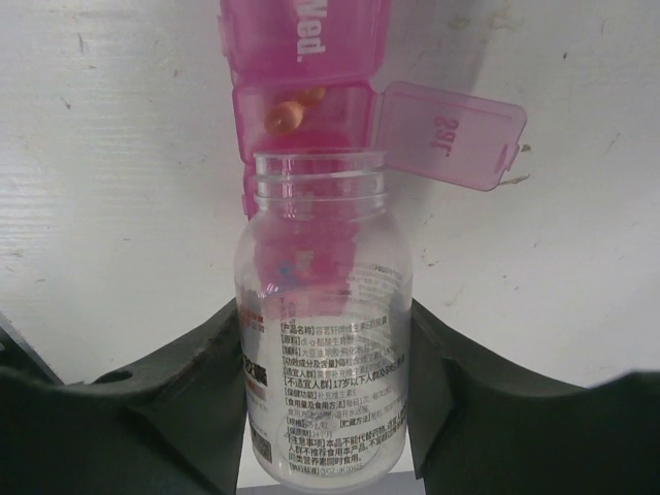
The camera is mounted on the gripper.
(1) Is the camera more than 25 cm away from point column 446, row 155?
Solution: No.
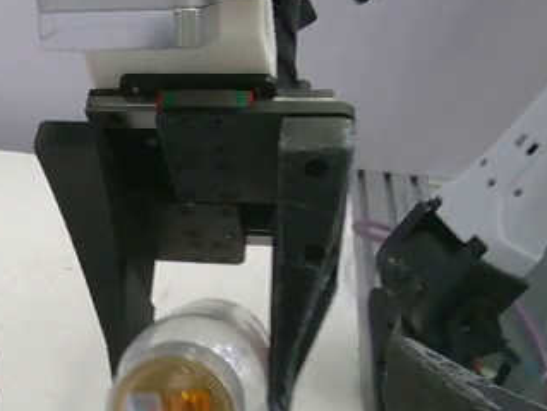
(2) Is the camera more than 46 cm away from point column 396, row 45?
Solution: Yes.
